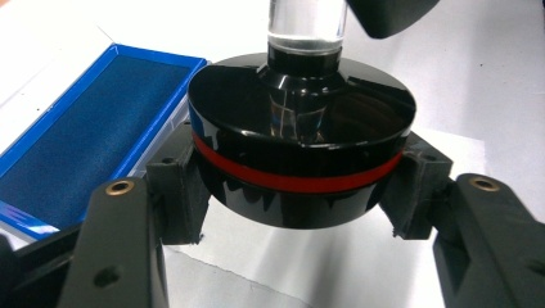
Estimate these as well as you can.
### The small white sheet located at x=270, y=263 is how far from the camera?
Approx. 125 mm

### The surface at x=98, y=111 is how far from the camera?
Approx. 175 mm

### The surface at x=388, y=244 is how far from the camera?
Approx. 122 mm

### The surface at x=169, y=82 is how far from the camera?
Approx. 179 mm

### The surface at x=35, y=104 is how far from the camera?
Approx. 211 mm

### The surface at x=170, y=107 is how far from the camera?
Approx. 168 mm

